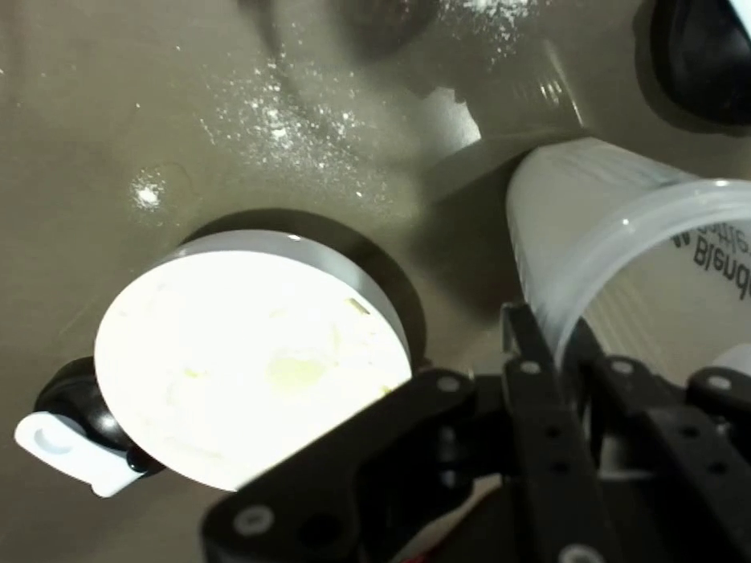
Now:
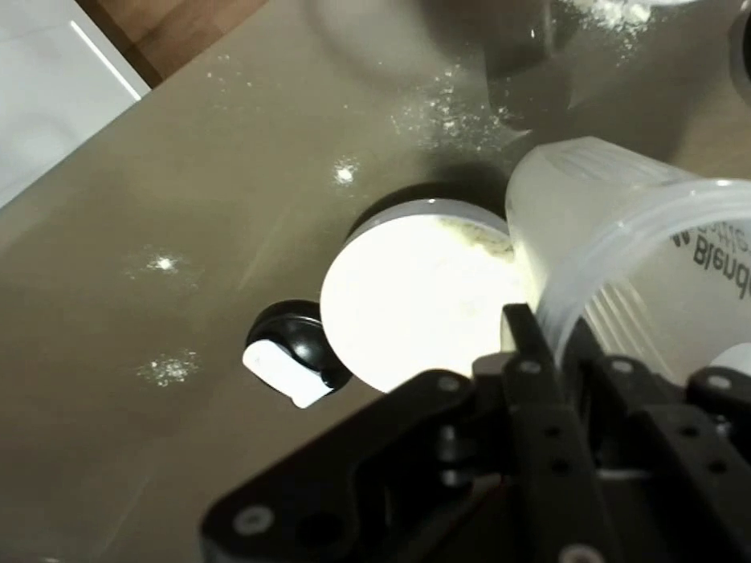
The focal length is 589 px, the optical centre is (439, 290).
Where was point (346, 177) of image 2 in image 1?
[150, 199]
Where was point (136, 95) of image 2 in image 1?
hidden
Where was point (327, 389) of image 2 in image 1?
[134, 473]
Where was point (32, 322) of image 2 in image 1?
out of view
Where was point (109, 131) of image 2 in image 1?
out of view
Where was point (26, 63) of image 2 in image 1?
out of view
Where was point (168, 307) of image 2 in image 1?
out of view
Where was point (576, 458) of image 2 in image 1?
on the gripper
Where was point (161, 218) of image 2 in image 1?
out of view
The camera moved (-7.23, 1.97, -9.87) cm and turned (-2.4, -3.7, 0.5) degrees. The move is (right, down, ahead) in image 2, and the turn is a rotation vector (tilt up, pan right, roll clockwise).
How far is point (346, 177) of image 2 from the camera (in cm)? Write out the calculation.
Match in image 1: (150, 199)
Lens distortion: small
With the camera's turn undone = (150, 199) rotated by (2.4, 3.7, -0.5) degrees = (193, 179)
Shift in x = 193 - 346 = -153 px
Pixels from centre = 193 - 439 = -246 px
Depth = (focal length * move right - pixels from centre * move ahead) / shift = (589 * (-7.23) - (-246) * (-9.87)) / (-153) = (-4258.47 - 2428.02) / (-153) = -6686.49 / (-153) = 43.7 cm
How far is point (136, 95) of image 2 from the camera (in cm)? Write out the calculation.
Match in image 1: hidden, so can't triangulate
Estimated depth ~ 117.4 cm
